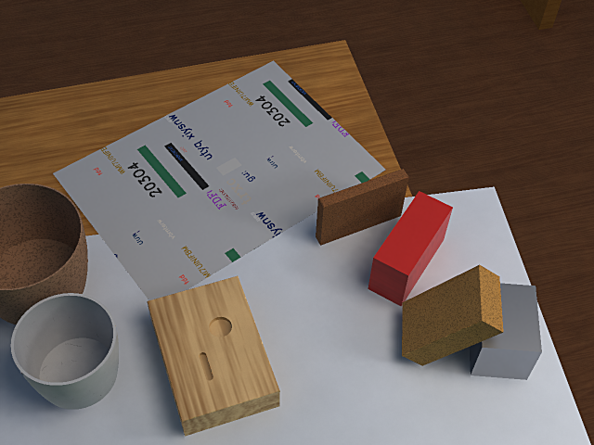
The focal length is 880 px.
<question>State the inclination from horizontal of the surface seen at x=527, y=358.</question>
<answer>90°</answer>
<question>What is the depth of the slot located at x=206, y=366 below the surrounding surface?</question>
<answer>4 millimeters</answer>
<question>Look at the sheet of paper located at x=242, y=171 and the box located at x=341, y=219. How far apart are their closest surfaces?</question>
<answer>25 millimeters</answer>
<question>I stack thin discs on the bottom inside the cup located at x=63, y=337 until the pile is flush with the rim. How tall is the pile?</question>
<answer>65 millimeters</answer>
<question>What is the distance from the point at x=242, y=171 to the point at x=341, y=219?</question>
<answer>140 millimeters</answer>
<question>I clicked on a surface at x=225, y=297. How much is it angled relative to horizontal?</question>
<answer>0°</answer>
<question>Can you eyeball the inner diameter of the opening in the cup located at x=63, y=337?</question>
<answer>85 millimeters</answer>
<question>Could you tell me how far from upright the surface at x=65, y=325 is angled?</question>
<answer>9°</answer>
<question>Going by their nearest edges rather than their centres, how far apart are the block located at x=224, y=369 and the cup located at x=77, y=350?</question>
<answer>35 millimeters</answer>
